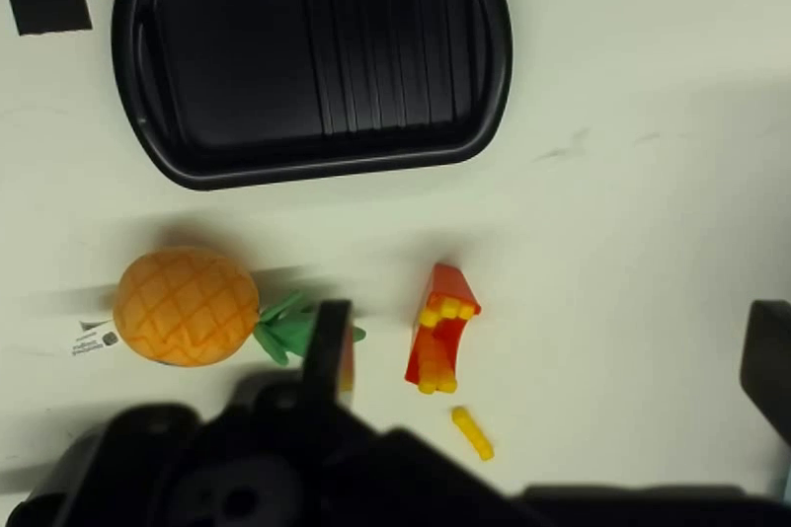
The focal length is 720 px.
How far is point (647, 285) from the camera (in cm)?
56.2
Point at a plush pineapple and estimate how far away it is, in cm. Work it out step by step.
Location: (187, 297)
Edge pixels: (214, 253), (214, 362)
Apparent size = 362 - 253 = 109 px
Physical size ≈ 7.6 cm
Depth = focal length · physical size / apparent size = 720 · 7.6 / 109 = 50.2 cm
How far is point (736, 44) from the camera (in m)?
0.494
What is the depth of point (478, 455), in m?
0.613
